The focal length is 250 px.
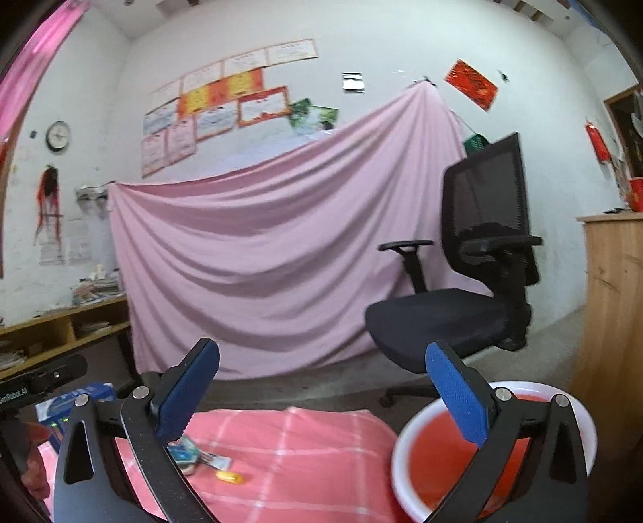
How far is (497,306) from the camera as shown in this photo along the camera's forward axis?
537mm

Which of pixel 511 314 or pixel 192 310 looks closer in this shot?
pixel 511 314

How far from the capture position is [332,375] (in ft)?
3.656

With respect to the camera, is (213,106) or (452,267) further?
(213,106)

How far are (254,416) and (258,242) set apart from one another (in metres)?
0.791

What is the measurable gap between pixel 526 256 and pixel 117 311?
1630 millimetres

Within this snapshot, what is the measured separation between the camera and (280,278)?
3.351 ft

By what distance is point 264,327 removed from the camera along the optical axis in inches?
40.14

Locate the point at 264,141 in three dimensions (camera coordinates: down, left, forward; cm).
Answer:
(-60.7, 26.1, 105.0)

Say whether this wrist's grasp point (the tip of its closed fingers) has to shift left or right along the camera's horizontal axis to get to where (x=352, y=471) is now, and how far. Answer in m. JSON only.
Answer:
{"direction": "right", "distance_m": 0.036}

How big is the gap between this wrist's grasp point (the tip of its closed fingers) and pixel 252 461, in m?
0.252

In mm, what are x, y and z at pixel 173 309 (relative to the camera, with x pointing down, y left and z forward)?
(194, 700, 1027)

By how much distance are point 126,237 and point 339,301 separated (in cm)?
113.5

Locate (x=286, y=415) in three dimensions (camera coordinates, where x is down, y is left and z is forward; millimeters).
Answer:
(231, 52, 339)

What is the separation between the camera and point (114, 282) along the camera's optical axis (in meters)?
0.985

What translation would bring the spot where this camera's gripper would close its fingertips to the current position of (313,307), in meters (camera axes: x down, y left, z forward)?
(0.126, 0.027, 0.894)

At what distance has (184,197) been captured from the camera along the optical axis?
101.4cm

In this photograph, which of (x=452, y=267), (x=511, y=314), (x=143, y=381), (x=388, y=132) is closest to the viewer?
(x=511, y=314)

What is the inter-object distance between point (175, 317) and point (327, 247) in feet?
2.600

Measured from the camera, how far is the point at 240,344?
1037mm

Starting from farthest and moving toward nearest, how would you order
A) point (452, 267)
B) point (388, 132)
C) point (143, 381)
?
point (143, 381)
point (388, 132)
point (452, 267)

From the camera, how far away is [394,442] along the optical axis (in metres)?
0.282

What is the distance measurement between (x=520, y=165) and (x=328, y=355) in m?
0.979

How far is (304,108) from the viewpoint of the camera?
1.028 metres

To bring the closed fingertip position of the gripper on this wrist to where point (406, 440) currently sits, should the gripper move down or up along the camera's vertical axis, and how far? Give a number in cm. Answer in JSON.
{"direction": "down", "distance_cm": 18.2}

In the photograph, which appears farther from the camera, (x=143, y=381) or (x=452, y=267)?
(x=143, y=381)

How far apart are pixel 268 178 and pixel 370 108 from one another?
2.032ft
